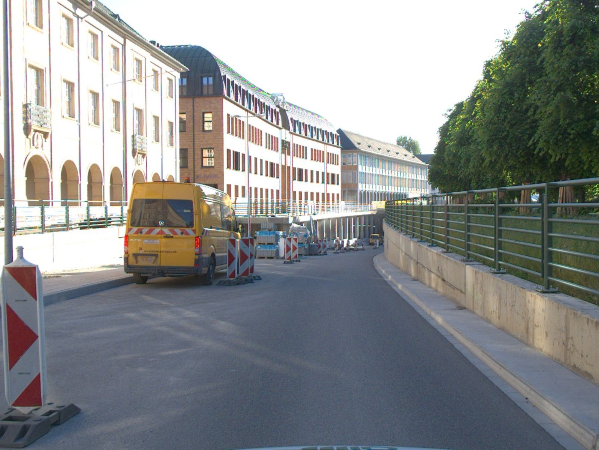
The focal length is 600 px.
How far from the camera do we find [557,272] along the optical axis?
7.80 metres

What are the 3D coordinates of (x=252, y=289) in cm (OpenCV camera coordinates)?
(-114, 148, 1460)

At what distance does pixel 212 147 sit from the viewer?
6673cm

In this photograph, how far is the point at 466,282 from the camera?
10571 mm

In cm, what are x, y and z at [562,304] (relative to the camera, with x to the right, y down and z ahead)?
(276, 79, 627)

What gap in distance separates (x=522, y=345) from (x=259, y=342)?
3.28 m

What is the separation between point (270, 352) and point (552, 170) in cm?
2228

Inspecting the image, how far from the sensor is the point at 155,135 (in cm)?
5034

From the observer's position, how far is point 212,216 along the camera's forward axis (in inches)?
630

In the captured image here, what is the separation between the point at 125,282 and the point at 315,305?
6283mm

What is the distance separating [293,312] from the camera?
1073 cm

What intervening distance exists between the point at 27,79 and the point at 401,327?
2851 centimetres

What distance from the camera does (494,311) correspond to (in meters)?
8.84

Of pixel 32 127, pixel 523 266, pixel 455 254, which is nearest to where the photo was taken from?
pixel 523 266

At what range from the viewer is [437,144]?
5400 centimetres

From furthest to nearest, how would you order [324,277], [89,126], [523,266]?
[89,126], [324,277], [523,266]

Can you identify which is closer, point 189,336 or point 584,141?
point 189,336

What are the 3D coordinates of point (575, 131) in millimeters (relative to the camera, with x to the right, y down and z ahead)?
(8981, -2904, 19351)

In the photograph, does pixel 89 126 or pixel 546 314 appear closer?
pixel 546 314

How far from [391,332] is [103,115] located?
35995 mm

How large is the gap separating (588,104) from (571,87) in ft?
3.59

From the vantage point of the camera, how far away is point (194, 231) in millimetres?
14810

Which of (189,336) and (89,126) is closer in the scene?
(189,336)
